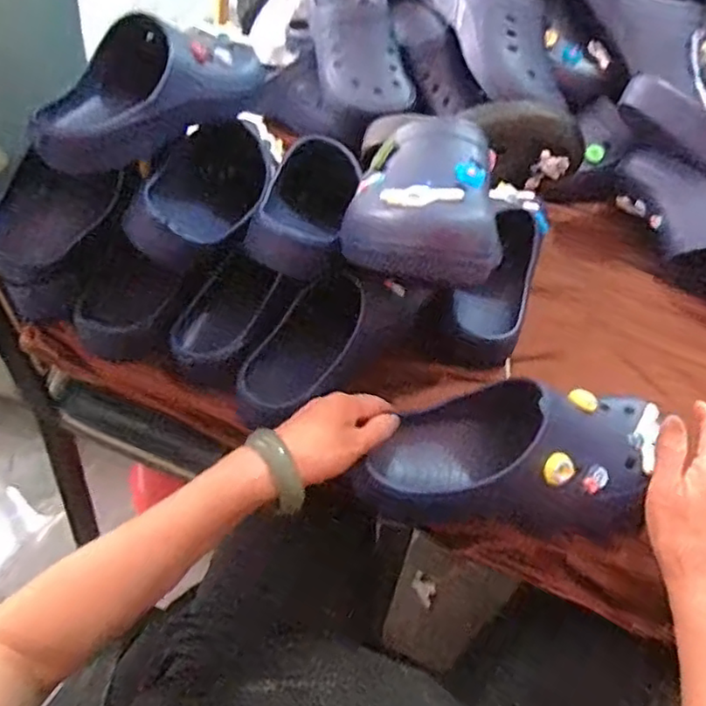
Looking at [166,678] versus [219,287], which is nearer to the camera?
[166,678]

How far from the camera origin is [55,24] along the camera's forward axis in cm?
76.1

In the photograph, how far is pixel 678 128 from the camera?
2.517ft

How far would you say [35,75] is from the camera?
0.752 m

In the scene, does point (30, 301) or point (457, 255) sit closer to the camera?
point (457, 255)

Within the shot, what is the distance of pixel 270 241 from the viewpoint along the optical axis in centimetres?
62.9

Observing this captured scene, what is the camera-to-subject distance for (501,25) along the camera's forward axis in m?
0.843

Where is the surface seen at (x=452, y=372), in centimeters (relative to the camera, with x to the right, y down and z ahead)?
(10.0, 2.0, 65.1)

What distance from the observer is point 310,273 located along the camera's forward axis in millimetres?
629

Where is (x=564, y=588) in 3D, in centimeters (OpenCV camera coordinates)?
(17.7, 19.8, 54.0)

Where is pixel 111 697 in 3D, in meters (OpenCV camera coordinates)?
(-0.212, 0.302, 0.559)

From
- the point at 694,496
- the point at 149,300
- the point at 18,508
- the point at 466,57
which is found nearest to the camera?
the point at 694,496

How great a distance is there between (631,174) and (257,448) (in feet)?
2.078

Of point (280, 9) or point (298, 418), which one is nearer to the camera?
point (298, 418)

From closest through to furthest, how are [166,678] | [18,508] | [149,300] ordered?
[166,678] → [149,300] → [18,508]

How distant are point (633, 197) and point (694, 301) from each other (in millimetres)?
156

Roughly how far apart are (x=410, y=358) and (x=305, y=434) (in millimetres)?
197

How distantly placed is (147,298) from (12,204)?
0.156 m

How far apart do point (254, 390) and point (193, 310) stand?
12.0cm

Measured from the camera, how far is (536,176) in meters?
0.825

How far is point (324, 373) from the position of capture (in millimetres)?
595

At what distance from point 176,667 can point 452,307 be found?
424 millimetres

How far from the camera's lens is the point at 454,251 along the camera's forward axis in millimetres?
462
